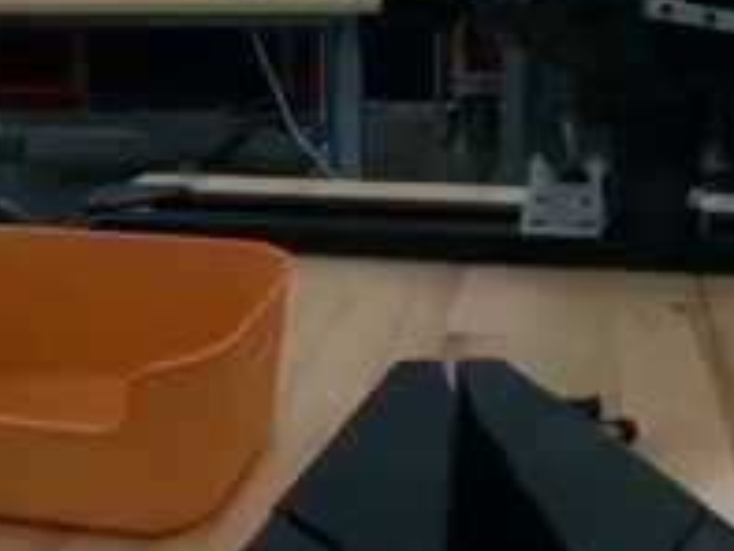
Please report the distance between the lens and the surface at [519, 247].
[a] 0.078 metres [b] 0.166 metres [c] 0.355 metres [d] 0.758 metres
d
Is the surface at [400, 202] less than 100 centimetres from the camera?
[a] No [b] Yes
b
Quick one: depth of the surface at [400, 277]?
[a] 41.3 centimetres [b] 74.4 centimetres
b
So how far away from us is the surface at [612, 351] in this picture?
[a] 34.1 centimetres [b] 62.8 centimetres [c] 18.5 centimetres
b
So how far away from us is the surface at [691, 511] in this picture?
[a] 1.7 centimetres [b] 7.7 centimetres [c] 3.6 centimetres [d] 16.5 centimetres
b
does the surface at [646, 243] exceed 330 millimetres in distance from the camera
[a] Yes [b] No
a
